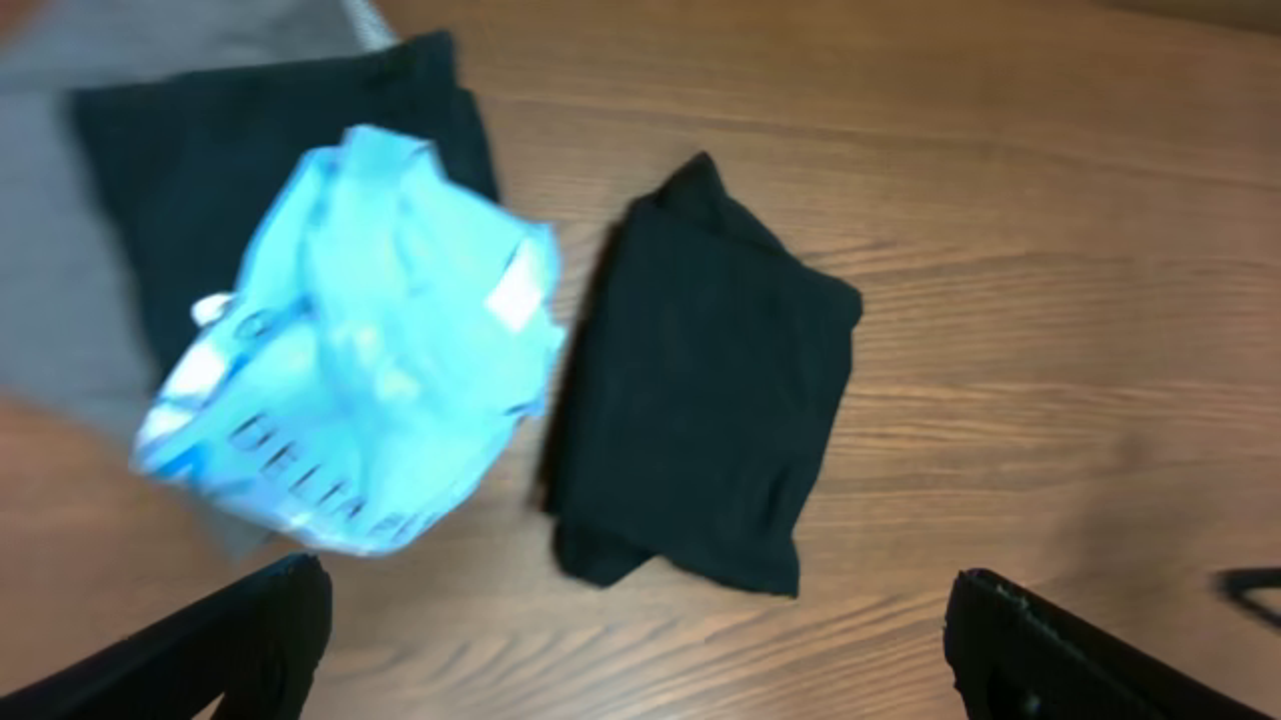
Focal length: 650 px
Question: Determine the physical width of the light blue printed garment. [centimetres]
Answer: 15.2 centimetres

